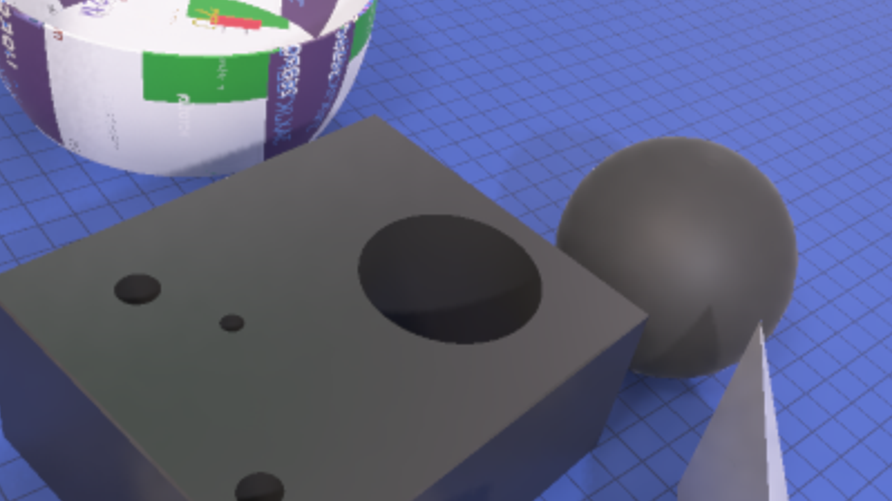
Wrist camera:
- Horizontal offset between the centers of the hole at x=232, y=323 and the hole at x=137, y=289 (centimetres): 2 centimetres
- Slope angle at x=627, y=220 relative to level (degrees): 50°
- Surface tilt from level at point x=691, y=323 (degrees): 78°
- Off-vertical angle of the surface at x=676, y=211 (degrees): 56°
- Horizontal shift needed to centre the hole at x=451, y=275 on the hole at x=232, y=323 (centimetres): 5 centimetres
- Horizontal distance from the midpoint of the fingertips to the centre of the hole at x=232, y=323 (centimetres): 9 centimetres
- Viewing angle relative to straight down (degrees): 48°
